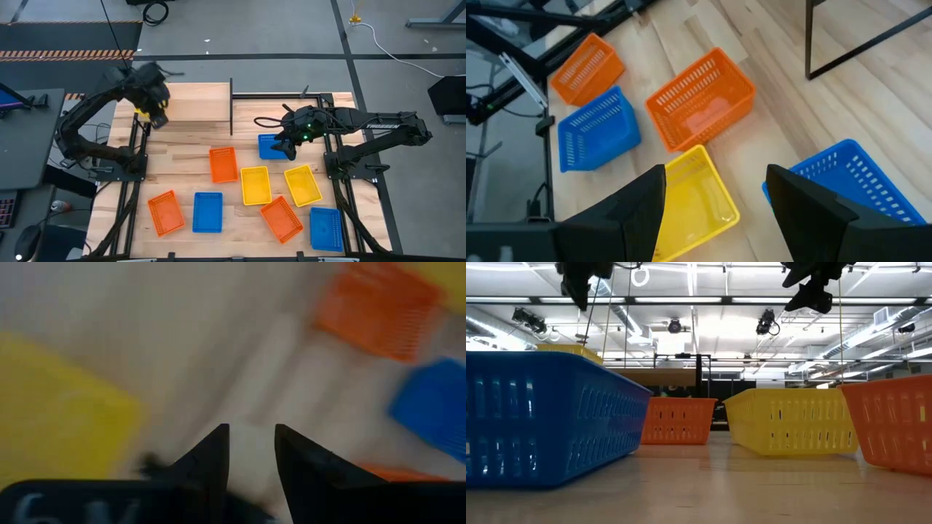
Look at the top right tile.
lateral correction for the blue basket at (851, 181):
right
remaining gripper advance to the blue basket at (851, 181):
0.154 meters
